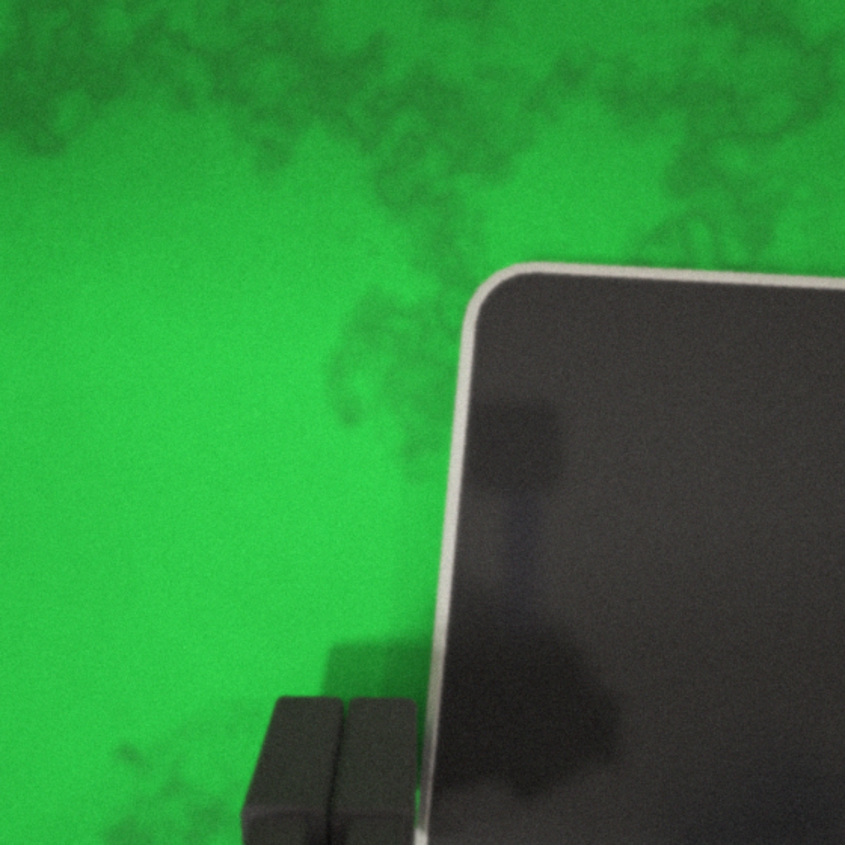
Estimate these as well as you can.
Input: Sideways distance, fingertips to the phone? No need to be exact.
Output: Right 46 mm
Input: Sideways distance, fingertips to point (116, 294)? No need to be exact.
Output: Left 45 mm
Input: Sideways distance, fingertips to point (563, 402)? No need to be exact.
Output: Right 35 mm
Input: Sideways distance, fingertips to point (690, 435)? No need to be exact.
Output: Right 53 mm
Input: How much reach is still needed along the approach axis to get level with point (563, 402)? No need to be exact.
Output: Roughly 11 mm
